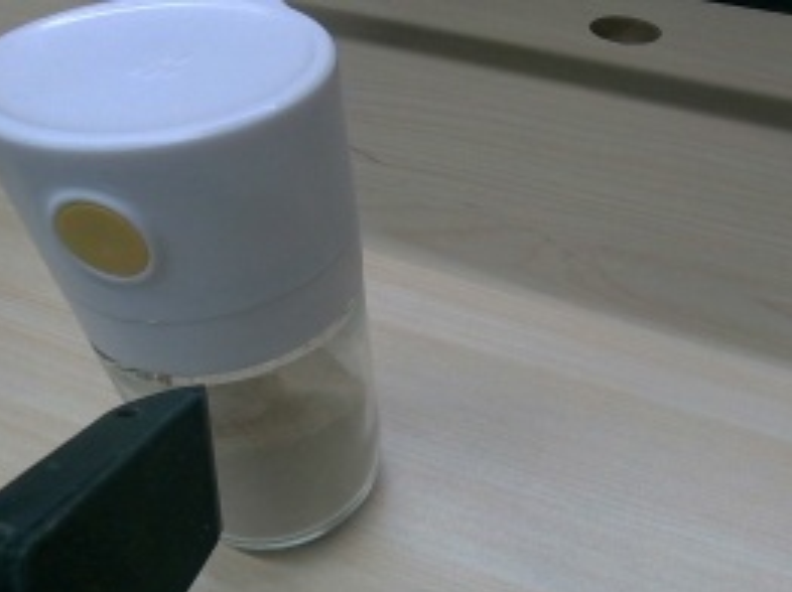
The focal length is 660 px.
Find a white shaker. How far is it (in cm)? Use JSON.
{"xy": [152, 107], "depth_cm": 11.6}
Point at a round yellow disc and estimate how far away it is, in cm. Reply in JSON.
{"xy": [101, 234], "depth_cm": 11.8}
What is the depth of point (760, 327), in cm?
30.7
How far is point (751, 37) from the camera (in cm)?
56.0
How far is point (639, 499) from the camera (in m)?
0.240
